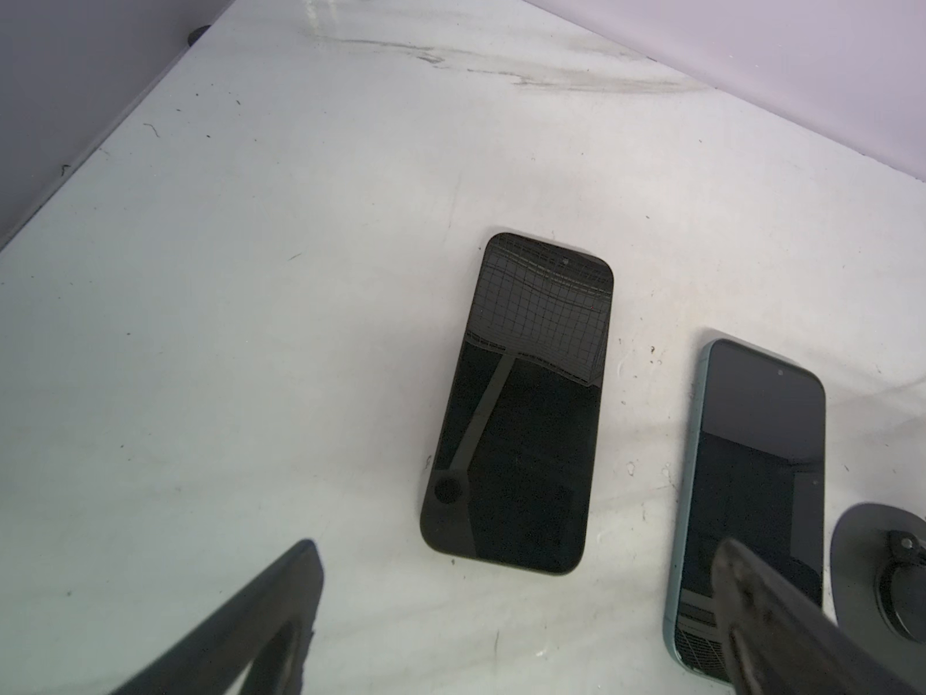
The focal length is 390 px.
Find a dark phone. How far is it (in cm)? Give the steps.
Pixel: (518, 409)
Edge pixels: (495, 563), (557, 245)
Span in pixels = √((557 - 495)² + (563 - 245)²) = 324 px
Physical span ≈ 15.0 cm
Depth = focal length × physical span / span in pixels = 390 × 15.0 / 324 = 18.1 cm
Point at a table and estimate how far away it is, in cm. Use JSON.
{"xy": [649, 422], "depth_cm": 20.4}
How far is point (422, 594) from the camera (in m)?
0.159
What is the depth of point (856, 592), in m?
0.194
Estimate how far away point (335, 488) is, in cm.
16.6
